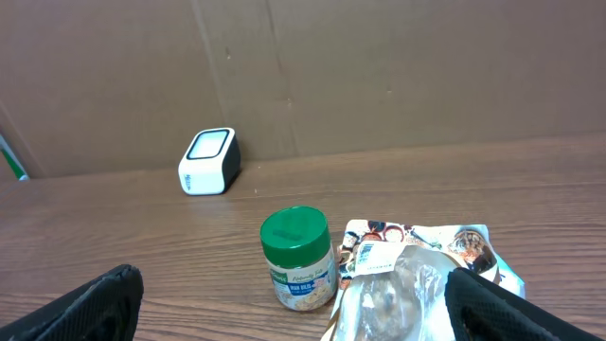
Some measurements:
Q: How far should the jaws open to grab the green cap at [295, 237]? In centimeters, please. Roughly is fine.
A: ~6 cm
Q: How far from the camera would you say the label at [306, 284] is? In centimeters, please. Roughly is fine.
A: ~28 cm
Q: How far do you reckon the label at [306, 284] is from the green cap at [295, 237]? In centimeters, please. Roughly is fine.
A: ~5 cm
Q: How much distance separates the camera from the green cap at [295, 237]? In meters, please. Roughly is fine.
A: ~0.28 m
